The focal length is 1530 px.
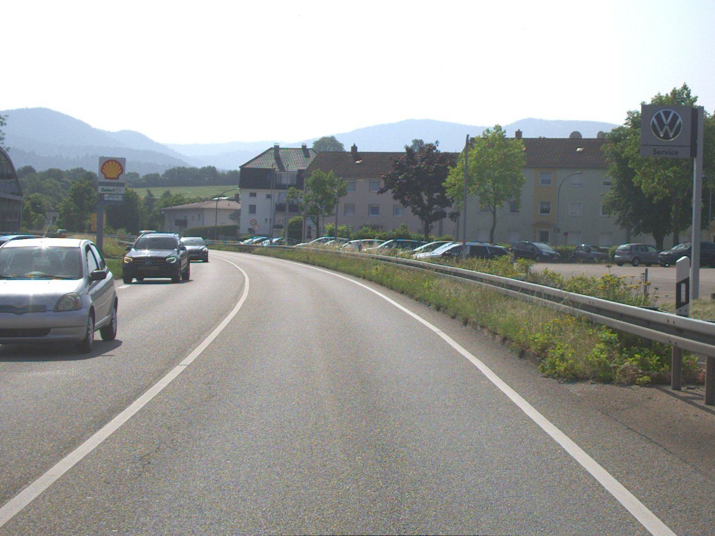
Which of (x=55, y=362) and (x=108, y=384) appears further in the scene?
(x=55, y=362)

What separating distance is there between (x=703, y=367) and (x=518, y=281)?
10.3 metres

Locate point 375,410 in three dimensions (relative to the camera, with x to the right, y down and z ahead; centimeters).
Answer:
(16, 128, 1383)

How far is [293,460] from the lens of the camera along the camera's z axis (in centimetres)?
1079

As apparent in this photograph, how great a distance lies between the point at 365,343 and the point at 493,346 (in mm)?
1925

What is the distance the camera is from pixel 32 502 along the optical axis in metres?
8.88

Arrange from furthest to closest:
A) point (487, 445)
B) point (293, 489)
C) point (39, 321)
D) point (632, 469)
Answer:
point (39, 321) → point (487, 445) → point (632, 469) → point (293, 489)

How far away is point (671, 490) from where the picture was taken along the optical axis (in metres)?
9.32

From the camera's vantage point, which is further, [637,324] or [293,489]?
[637,324]

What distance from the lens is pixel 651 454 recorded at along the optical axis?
36.1ft

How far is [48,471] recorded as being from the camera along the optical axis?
10039mm

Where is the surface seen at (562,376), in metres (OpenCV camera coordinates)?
(2.25, 1.18, 16.74)

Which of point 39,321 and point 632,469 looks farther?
point 39,321

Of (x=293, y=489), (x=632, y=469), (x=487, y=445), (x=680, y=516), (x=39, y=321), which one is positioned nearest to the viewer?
(x=680, y=516)

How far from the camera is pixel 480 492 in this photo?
9.34 m

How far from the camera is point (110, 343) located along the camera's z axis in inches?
828

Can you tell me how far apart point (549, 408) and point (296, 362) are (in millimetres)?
5557

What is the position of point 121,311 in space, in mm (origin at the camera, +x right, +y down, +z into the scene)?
(-3383, 626, 22000)

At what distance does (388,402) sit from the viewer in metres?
14.5

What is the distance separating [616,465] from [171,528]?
11.5 ft

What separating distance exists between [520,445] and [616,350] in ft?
18.1

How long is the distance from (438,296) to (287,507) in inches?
1004

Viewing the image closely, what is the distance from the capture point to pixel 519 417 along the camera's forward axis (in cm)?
1323
